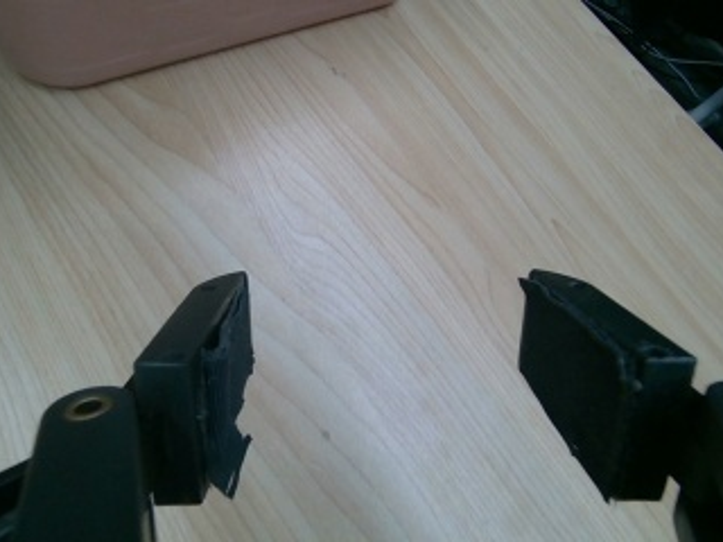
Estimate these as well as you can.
Report the depth value at the surface at 100,188. Report lengths in inches. Reply in plain English. Somewhere near 8.7 in.
How far is the surface at 152,168 located from the surface at 604,364, in inches? Reply in plain English. roughly 8.7 in
Tell me which of the surface at 152,168 and the surface at 509,224 sits nearer to the lens. Reply in plain English. It's the surface at 152,168.
